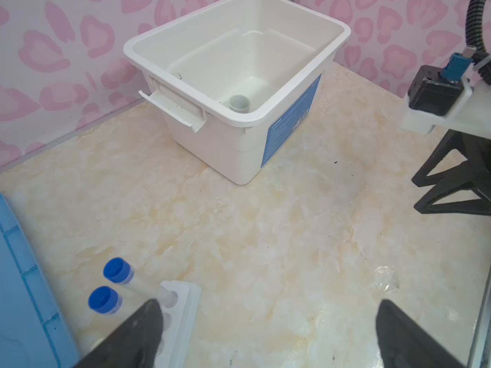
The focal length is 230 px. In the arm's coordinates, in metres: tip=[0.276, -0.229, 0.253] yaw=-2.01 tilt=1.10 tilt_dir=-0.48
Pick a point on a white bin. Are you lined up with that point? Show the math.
White bin: pixel (217, 146)
Where the gripper would land, going straight down: (247, 348)
Error right in the image ≈ -0.058 m
Error up in the image ≈ 0.237 m
Image right, in the arm's axes = (cos(yaw), sin(yaw)) = (cos(-2.01), sin(-2.01)) = (-0.425, -0.905)
Image up, in the arm's axes = (-sin(yaw), cos(yaw)) = (0.905, -0.425)
Move = error right × image right + error up × image up = -0.058 × (-0.425, -0.905) + 0.237 × (0.905, -0.425) = (0.239, -0.048) m
Target = tip + move = (0.276, -0.229) + (0.239, -0.048) = (0.515, -0.277) m
Distance to move = √(0.239² + (-0.048)²) = 0.244 m
Lined up (within 0.02 m)? 0.244 ≥ 0.02, so no
